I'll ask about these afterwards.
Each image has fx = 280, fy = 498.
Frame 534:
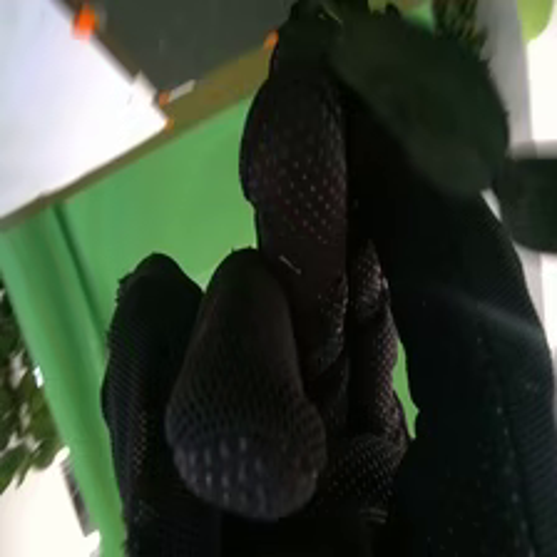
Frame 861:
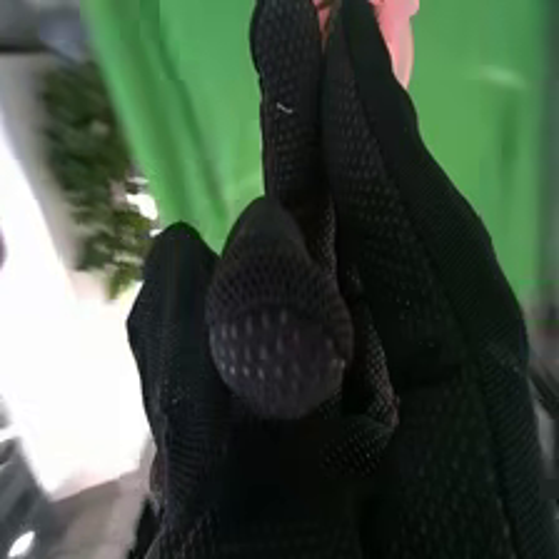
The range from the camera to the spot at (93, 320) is 246.8 cm.
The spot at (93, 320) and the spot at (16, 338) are 63.7 cm apart.
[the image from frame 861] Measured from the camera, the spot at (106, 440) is 269.7 cm away.
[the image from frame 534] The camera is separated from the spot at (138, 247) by 122.0 cm.
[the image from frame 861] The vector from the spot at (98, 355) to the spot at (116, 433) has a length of 47.8 cm.
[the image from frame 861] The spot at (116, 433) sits 269.6 cm from the camera.
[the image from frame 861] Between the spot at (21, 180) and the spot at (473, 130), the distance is 298.6 cm.
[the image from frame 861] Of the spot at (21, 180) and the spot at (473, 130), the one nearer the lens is the spot at (473, 130).
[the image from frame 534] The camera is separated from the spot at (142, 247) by 122.2 cm.
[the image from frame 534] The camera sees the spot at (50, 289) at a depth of 116.3 cm.
